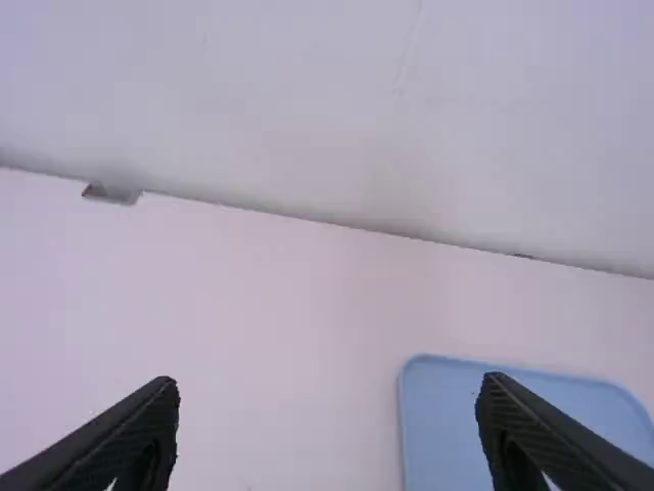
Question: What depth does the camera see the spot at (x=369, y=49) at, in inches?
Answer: 15.9 in

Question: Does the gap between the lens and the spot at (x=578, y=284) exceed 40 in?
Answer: no

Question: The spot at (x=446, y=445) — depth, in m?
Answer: 0.369 m

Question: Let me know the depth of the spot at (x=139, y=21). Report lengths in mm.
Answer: 400 mm

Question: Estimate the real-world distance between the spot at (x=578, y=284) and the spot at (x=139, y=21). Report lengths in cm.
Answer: 63.3 cm

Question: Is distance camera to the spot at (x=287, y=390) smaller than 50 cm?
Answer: yes

